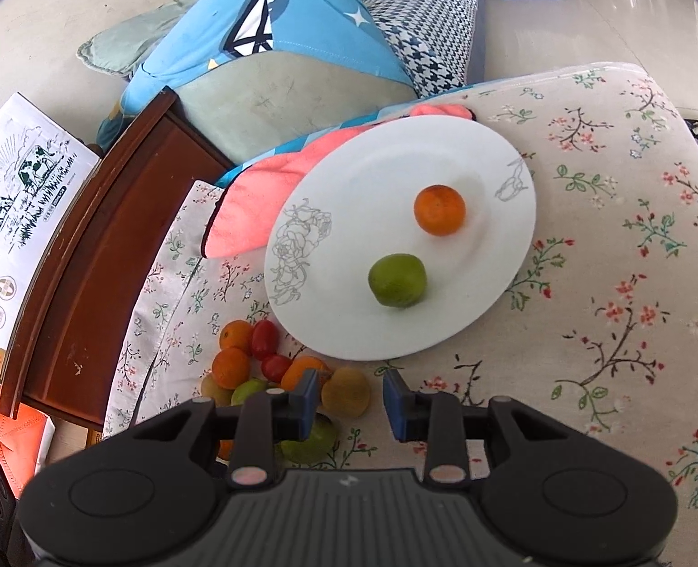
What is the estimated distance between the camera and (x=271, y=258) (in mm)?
268

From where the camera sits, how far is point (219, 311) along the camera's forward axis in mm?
311

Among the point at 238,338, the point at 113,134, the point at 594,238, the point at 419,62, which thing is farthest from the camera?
the point at 113,134

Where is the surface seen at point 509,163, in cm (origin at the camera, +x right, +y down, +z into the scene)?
(10.5, -8.0, 19.4)

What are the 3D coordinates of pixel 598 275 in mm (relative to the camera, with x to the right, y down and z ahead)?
(135, -6, 147)

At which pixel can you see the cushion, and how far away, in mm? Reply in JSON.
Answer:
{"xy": [624, 264], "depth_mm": 140}

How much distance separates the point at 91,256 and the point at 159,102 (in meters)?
0.240

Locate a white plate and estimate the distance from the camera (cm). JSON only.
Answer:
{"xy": [375, 187], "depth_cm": 26.1}

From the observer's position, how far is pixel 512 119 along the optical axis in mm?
234

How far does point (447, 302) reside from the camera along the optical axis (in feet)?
0.590

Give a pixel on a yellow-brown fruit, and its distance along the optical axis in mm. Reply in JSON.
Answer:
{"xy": [346, 391], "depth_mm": 171}

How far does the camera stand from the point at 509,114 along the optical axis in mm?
239

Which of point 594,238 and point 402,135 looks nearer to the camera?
point 594,238

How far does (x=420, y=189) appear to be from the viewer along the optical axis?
0.236 metres

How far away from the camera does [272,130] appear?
0.437m

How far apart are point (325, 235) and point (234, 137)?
0.319 m

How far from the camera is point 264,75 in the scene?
1.143 ft

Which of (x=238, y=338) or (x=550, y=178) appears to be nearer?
(x=550, y=178)

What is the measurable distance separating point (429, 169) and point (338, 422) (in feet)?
0.618

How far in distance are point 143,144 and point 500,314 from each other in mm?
478
